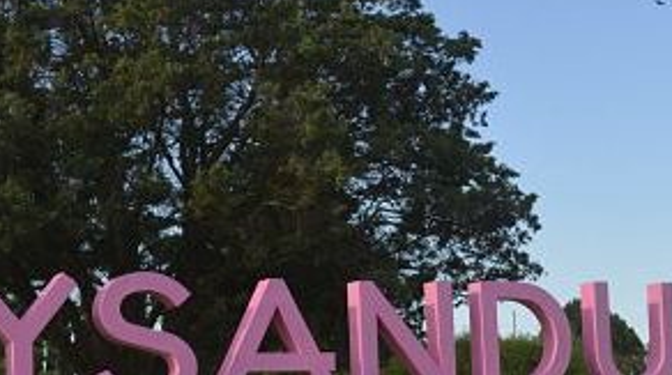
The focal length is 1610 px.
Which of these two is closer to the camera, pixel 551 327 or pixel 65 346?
pixel 551 327

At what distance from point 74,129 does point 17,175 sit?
4.91 feet

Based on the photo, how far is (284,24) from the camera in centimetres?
3418

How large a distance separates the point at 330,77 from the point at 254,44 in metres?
1.84

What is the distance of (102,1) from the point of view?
3486 centimetres

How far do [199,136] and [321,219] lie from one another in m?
4.26

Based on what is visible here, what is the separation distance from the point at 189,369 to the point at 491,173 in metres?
13.7

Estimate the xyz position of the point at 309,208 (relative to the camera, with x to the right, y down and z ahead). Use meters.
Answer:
(-0.53, 0.42, 32.66)

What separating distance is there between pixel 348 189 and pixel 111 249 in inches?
209

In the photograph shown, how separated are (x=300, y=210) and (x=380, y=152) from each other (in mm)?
2765

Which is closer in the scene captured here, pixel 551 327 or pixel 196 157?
pixel 551 327

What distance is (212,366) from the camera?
117 ft

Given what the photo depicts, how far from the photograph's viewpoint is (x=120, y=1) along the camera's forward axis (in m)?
34.2

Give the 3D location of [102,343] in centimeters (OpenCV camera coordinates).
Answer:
(-513, 344, 3583)

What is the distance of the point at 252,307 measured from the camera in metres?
25.8

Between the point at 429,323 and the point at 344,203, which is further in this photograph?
the point at 344,203

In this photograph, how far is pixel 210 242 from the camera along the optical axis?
3534 centimetres

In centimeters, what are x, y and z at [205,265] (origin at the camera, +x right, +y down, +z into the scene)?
(-287, 173, 3594)

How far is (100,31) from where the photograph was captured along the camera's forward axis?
34772mm

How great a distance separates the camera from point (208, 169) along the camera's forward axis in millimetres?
34335

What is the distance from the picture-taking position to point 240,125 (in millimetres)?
35017
